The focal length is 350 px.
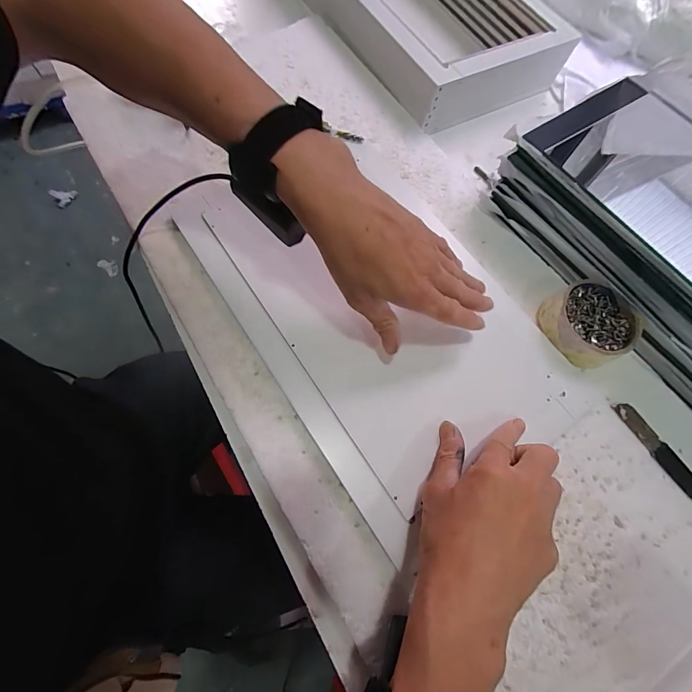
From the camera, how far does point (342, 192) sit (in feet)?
0.79

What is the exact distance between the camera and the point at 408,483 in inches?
12.02

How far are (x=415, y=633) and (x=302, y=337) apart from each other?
241 mm

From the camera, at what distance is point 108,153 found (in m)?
0.43

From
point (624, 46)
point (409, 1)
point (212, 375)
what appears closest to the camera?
point (212, 375)

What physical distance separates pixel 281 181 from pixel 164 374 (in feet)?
1.41

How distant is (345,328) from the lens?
349 millimetres

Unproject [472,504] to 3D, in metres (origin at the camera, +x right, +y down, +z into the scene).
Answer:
(0.087, 0.109, 0.242)

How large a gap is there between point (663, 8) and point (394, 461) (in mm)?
810

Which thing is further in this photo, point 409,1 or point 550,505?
point 409,1

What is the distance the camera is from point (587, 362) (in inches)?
14.09

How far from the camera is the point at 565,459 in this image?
0.34 metres

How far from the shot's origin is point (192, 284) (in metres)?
0.37

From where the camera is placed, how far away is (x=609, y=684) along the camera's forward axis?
0.906 feet

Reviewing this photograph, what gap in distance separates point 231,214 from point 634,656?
1.803 ft

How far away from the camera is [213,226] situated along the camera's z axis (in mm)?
386

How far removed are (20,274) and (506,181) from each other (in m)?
1.65

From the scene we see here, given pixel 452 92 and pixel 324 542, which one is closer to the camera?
pixel 324 542

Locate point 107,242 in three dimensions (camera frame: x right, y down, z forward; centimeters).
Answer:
(-91.5, -39.7, 134.7)

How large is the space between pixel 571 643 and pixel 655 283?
326 millimetres

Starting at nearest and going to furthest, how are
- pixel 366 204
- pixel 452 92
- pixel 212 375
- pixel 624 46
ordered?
pixel 366 204 < pixel 212 375 < pixel 452 92 < pixel 624 46

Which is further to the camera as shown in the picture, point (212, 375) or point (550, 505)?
point (212, 375)

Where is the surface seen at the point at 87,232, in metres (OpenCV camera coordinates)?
(-1.012, -0.444, 1.375)
